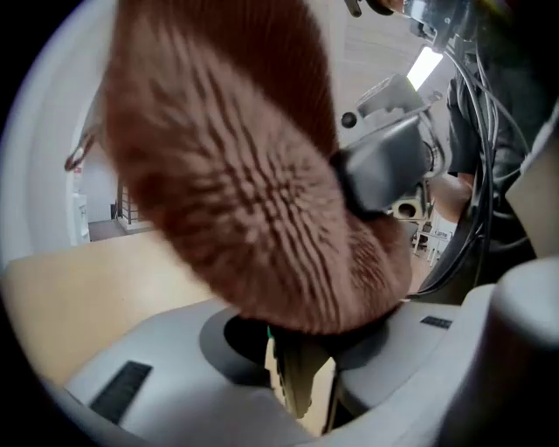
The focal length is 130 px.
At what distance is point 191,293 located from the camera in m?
0.24

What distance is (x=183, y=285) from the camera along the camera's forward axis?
253mm

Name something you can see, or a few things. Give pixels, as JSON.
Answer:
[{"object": "cloth", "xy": [236, 156]}, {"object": "calculator", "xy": [297, 372]}]

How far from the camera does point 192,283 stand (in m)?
0.27
